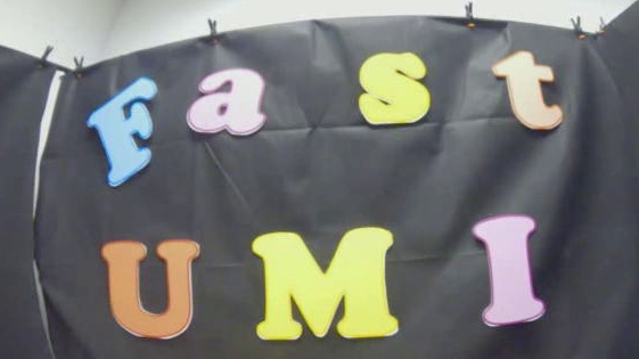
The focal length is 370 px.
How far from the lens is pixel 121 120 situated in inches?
43.15

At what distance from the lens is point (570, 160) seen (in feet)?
2.763

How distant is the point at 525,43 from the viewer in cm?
104.4

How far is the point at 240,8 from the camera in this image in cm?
151.6

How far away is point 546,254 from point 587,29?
1073 mm

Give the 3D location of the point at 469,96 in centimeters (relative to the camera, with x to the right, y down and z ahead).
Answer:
(42.4, -28.5, 98.8)

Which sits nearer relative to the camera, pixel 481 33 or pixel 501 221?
pixel 501 221

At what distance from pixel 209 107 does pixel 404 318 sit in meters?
0.881

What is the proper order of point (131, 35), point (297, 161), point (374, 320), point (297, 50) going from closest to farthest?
1. point (374, 320)
2. point (297, 161)
3. point (297, 50)
4. point (131, 35)

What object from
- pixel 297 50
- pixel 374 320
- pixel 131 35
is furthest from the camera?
pixel 131 35

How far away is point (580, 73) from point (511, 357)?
999mm

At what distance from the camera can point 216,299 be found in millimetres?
892

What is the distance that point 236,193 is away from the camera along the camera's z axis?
997mm

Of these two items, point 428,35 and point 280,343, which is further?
point 428,35

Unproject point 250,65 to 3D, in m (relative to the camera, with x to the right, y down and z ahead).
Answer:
(-0.233, -0.433, 1.166)

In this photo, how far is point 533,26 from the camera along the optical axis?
3.519 feet

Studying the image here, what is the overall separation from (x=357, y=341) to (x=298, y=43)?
3.403 ft

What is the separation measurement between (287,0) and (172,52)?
2.011 ft

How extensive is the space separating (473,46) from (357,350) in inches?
43.02

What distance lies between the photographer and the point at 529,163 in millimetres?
884

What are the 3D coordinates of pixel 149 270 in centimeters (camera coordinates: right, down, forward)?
(-47.3, 26.7, 91.7)

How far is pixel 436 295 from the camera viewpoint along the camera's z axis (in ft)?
2.672

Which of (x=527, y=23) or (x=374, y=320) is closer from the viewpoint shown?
(x=374, y=320)
